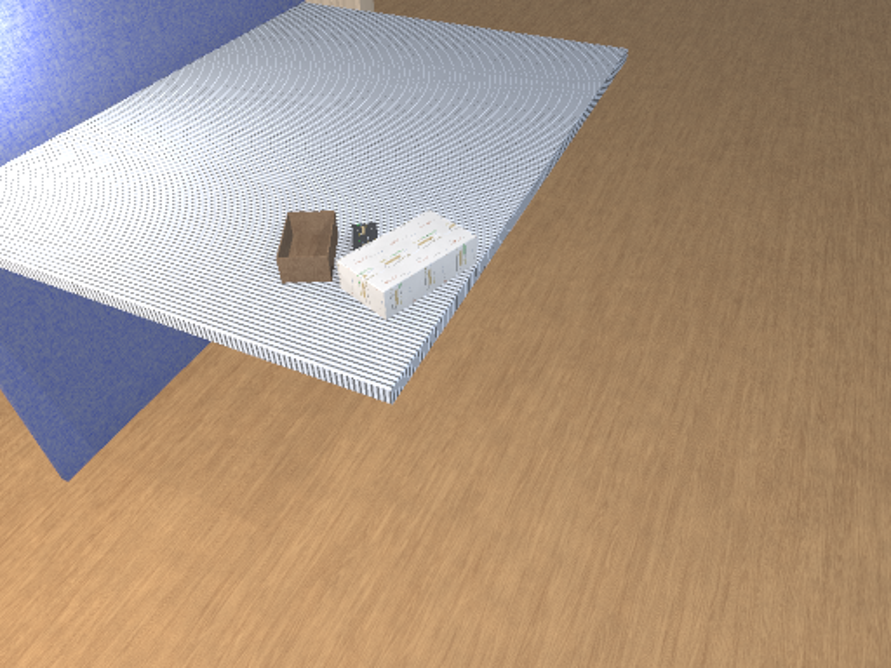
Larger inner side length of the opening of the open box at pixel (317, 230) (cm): 11.8
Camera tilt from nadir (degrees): 47
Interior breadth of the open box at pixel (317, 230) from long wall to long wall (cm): 7.2
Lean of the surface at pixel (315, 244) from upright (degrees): 89
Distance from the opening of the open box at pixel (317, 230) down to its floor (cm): 4.5
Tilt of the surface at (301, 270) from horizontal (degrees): 90
